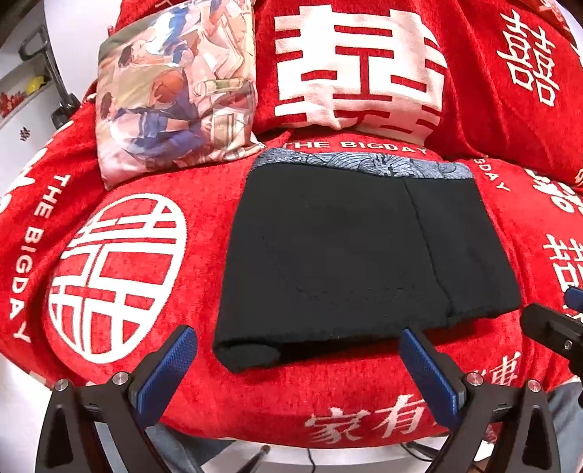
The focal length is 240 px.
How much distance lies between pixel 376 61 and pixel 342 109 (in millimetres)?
127

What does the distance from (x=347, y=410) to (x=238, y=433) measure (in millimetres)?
123

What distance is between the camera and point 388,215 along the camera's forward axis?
0.207 metres

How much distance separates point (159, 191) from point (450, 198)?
42.1 centimetres

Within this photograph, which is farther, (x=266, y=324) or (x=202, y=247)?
(x=202, y=247)

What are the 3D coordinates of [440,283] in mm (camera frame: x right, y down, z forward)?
(120, 35, 166)

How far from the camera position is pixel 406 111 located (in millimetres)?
406

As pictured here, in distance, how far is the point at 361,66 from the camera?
374 mm

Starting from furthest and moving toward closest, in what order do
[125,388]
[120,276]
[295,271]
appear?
1. [120,276]
2. [295,271]
3. [125,388]

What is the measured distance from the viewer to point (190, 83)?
1.035 ft

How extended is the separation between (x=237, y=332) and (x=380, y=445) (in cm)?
23.6

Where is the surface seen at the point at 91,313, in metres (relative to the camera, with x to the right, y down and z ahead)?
(-0.274, 0.096, 0.235)

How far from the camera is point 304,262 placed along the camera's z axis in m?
0.182

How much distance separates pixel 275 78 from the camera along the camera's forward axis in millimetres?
397

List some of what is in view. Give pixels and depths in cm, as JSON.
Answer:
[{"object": "red sofa seat", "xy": [137, 177], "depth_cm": 41.7}, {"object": "red backrest", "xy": [358, 67], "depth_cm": 37.5}, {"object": "printed cushion", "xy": [177, 86], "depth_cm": 31.4}]

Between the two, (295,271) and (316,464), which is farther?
(316,464)

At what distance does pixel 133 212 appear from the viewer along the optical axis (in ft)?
1.108

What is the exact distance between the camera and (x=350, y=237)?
19.3 centimetres
